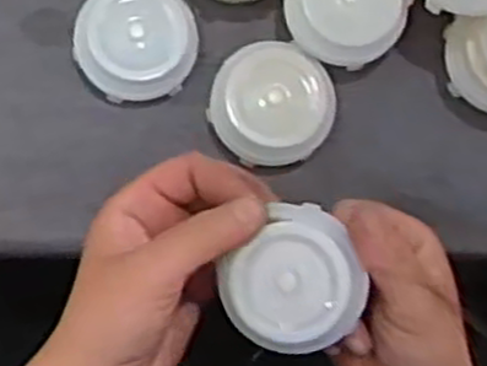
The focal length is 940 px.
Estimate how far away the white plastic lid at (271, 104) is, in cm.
44.8
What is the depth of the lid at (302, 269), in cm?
37.9
